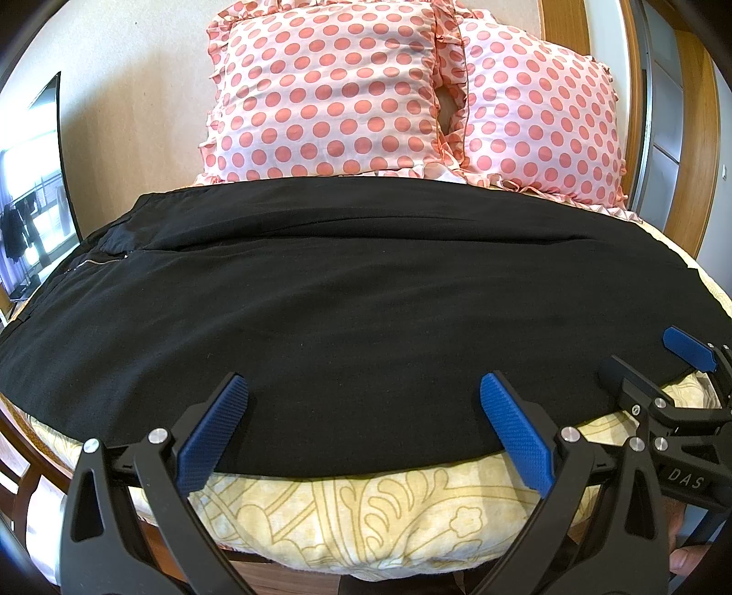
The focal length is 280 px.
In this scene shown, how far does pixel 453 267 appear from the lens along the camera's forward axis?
192 millimetres

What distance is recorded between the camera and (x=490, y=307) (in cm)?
15.5

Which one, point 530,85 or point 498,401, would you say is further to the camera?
point 530,85

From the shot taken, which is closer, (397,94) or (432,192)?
(432,192)

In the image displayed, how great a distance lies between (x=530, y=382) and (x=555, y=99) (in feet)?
1.770

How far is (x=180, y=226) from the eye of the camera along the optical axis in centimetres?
23.6

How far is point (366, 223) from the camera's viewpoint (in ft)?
0.747

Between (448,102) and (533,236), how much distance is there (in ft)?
1.404

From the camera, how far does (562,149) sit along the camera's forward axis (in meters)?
0.366

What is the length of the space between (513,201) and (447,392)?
0.321 meters

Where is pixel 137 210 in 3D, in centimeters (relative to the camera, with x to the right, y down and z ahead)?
(-37.9, -14.7, 33.6)

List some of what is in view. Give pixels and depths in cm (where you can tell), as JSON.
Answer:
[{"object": "yellow patterned cover", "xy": [366, 517], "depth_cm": 7.1}, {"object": "mirror", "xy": [32, 183]}]

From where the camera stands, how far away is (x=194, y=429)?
2.68 inches

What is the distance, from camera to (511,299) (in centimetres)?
16.1

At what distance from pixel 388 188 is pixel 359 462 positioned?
0.324 metres

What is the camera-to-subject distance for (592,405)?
0.312 feet

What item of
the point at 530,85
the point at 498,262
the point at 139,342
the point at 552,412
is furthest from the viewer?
the point at 530,85

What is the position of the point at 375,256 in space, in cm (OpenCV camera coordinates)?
(0.7, -3.1, 20.2)
